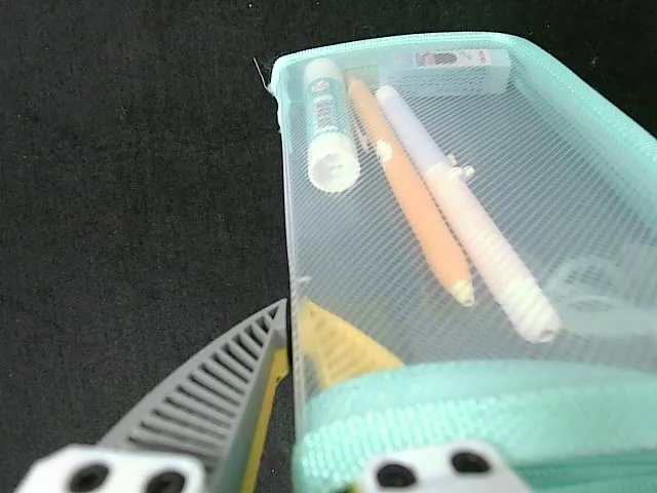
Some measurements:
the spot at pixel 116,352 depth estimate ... 24.1 cm
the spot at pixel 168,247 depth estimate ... 22.7 cm
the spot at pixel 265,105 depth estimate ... 21.0 cm
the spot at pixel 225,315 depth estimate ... 23.5 cm
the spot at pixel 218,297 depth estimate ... 23.2 cm
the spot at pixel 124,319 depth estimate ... 23.7 cm
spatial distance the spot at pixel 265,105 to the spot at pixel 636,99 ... 16.4 cm
